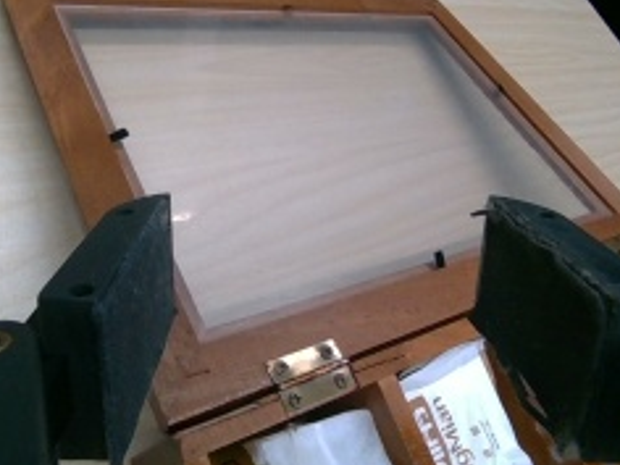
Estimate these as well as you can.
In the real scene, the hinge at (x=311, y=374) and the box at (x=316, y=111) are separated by sixteen centimetres, point to point.
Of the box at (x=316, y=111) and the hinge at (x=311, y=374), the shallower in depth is the hinge.
